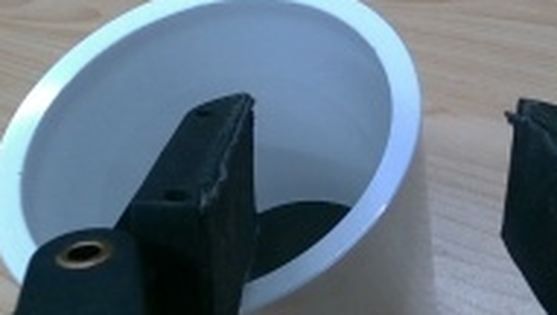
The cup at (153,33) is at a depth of 6.0 in.
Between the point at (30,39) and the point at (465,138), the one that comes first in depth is the point at (465,138).
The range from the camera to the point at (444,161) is 8.6 in.
